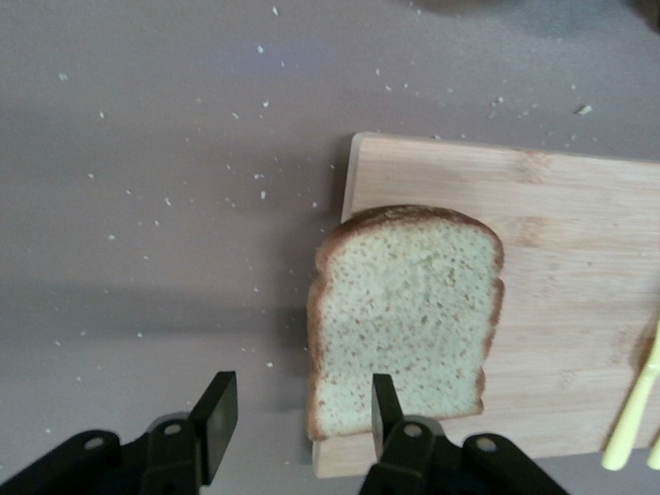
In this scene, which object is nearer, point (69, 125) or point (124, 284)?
point (69, 125)

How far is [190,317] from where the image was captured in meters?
0.229

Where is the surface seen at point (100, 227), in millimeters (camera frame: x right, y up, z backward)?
(-117, 11, -200)

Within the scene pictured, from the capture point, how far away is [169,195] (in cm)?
20.0

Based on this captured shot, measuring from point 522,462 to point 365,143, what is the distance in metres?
0.144

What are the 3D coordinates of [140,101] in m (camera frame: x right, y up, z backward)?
(-0.088, 0.068, -0.181)

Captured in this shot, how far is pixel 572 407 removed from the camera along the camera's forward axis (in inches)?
11.83

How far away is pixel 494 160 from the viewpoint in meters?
0.208

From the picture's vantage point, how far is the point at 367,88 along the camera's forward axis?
0.197 meters

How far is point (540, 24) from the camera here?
200 mm

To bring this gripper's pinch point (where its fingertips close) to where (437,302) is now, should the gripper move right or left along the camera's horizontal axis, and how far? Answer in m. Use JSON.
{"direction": "right", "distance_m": 0.068}

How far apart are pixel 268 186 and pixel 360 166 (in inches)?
1.92

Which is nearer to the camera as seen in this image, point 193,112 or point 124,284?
point 193,112

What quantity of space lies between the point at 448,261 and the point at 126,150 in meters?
0.168

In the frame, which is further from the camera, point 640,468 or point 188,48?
point 640,468

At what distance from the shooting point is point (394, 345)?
0.732ft

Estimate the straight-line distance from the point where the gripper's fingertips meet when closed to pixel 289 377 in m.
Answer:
0.101

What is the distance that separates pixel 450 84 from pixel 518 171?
5.9cm

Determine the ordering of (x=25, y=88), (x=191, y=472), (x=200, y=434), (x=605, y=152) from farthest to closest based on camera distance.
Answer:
1. (x=605, y=152)
2. (x=25, y=88)
3. (x=200, y=434)
4. (x=191, y=472)

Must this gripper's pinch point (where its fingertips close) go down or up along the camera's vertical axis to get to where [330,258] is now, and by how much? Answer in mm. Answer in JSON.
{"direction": "up", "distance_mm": 55}

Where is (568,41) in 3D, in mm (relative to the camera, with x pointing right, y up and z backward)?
(123, 108, -205)

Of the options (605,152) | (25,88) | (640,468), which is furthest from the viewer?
(640,468)

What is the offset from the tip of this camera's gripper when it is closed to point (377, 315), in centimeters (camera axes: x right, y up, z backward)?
(3.5, 2.5, -4.9)

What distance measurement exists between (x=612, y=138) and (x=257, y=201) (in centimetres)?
20.9

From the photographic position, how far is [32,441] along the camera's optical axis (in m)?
0.243

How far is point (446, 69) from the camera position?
20.0 cm
